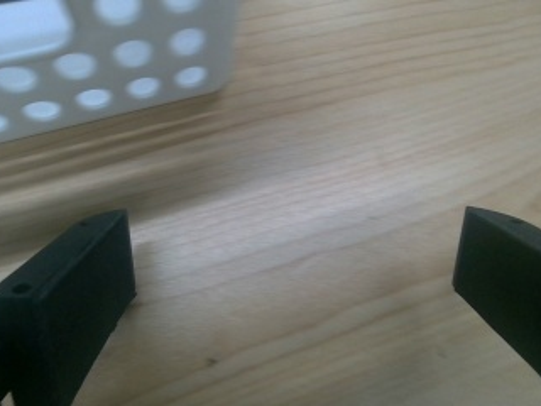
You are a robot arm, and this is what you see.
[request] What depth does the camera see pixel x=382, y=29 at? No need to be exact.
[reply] 0.15 m
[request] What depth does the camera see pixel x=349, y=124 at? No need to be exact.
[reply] 0.13 m
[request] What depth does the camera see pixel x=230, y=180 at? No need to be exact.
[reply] 0.12 m
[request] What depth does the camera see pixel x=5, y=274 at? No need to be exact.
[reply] 0.10 m
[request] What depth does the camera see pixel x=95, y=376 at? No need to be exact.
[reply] 0.09 m
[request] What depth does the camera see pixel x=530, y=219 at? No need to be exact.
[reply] 0.13 m
